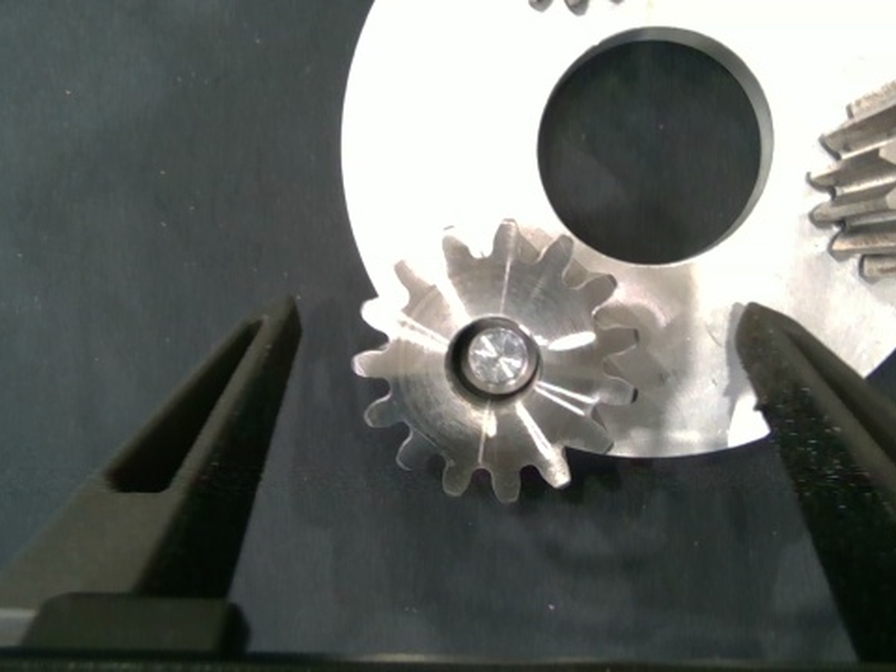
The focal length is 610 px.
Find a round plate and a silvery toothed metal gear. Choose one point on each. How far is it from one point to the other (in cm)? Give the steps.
Round plate: pixel (462, 64), depth ≈ 13.2 cm
Silvery toothed metal gear: pixel (491, 364), depth ≈ 10.6 cm
Offset across the image ≈ 6.5 cm
Depth offset = 13.2 - 10.6 = 2.6 cm
Straight-line distance = √(offset across the image² + depth offset²) = √(6.5² + 2.6²) = 7.0 cm
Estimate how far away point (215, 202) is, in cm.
14.6
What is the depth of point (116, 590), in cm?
6.4
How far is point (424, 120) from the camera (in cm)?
13.4
